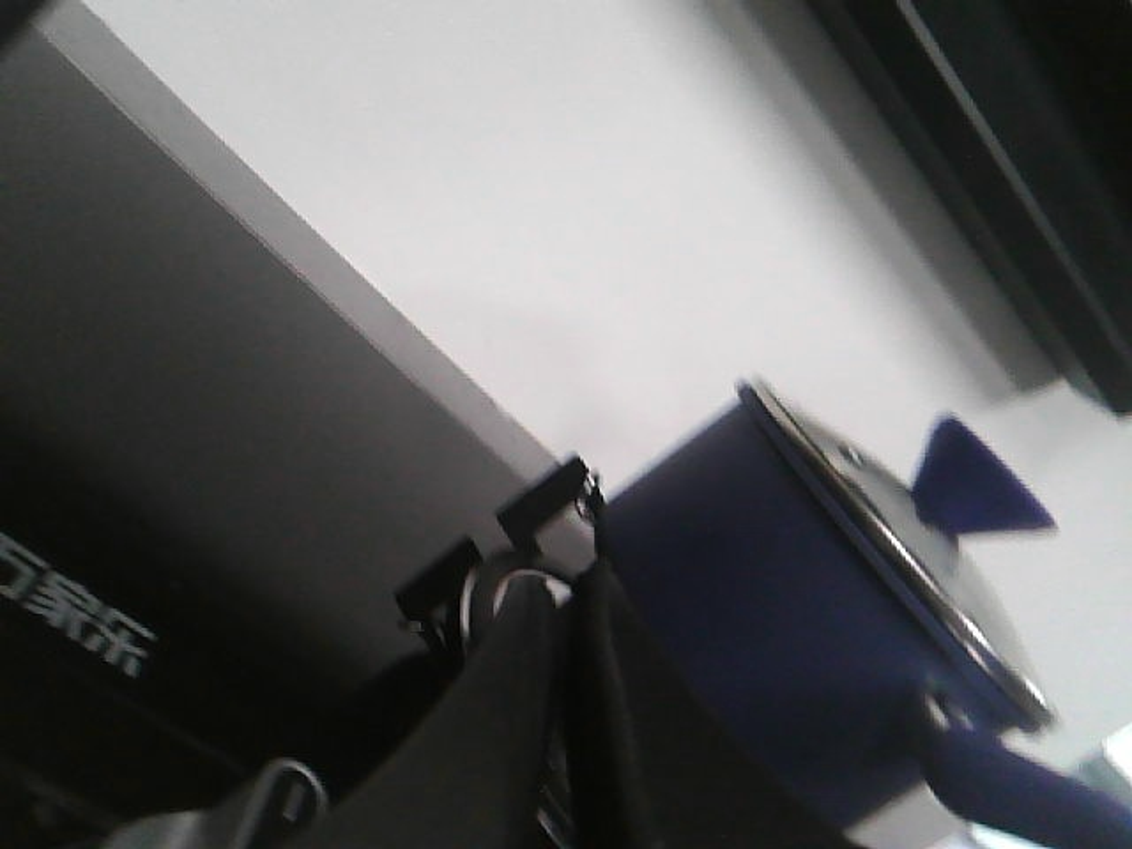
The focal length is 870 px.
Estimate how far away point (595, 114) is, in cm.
52.5
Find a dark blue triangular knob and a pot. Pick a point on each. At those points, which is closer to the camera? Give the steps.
Dark blue triangular knob: pixel (977, 483), depth ≈ 32.5 cm
Pot: pixel (761, 611), depth ≈ 28.2 cm
Depths: 28.2 < 32.5
Closer: pot
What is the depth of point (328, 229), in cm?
53.8
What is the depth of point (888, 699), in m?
0.266
